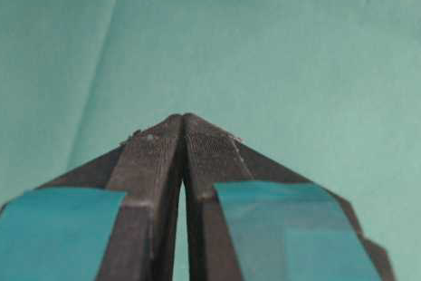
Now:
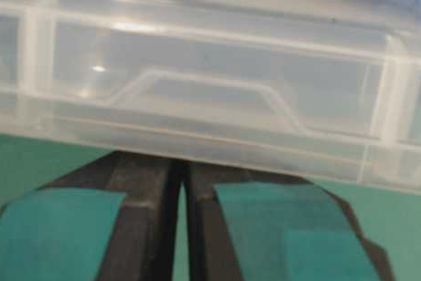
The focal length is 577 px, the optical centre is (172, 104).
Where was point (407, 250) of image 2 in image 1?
[338, 151]
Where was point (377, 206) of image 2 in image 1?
[317, 101]
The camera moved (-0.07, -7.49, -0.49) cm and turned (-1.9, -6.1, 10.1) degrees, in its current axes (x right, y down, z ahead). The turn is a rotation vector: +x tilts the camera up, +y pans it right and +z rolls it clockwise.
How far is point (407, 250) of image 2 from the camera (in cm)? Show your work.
Match in image 1: (338, 151)
Lens distortion: small
With the camera's turn undone = (338, 151) rotated by (1.9, 6.1, -10.1) degrees = (411, 97)
Parallax in y = 97 - 250 = -153 px
Pixels from centre = 97 - 104 = -7 px
Depth = (focal length × move down - pixels from centre × move ahead) / parallax = (577 × (-7.49) - (-7) × (-0.49)) / (-153) = (-4321.73 - 3.43) / (-153) = -4325.16 / (-153) = 28.3 cm
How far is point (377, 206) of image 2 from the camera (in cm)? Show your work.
Match in image 1: (317, 101)
Lens distortion: small
With the camera's turn undone = (317, 101) rotated by (1.9, 6.1, -10.1) degrees = (380, 50)
Parallax in y = 50 - 206 = -156 px
Pixels from centre = 50 - 104 = -54 px
Depth = (focal length × move down - pixels from centre × move ahead) / parallax = (577 × (-7.49) - (-54) × (-0.49)) / (-156) = (-4321.73 - 26.46) / (-156) = -4348.19 / (-156) = 27.9 cm
